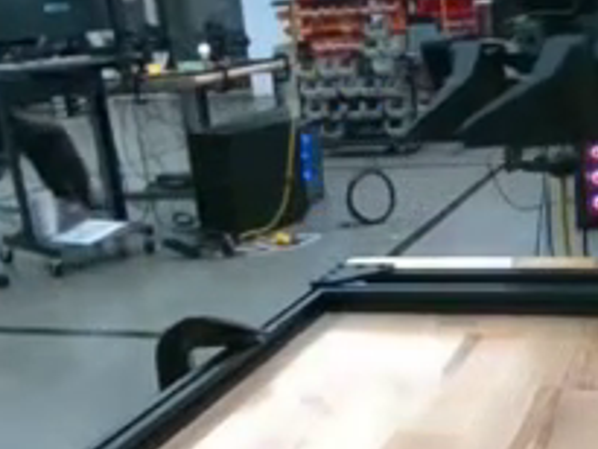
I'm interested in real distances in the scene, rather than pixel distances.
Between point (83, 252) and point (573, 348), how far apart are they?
166.65 inches

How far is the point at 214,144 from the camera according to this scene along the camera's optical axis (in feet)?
15.367

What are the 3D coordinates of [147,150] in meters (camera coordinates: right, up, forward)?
(-0.754, 0.362, 5.045)

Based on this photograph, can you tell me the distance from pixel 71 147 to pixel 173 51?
29.27 inches

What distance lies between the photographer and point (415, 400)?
24.13 inches

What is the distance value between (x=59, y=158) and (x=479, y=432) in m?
4.146

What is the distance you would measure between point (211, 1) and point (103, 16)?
1.126 meters

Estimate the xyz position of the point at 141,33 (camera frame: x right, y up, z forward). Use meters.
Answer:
(-0.669, 0.819, 4.391)

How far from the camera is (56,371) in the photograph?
10.951 ft

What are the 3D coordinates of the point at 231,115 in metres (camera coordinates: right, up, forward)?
(-0.337, 0.564, 5.216)

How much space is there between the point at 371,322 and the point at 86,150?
427.8cm

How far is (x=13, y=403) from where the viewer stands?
3103 millimetres

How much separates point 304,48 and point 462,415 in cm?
462.1

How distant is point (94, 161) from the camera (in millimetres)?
4990

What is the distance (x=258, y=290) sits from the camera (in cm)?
402.4

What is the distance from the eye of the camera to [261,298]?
154.57 inches

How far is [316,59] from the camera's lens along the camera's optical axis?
5.098 meters

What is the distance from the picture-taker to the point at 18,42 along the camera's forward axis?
160.23 inches
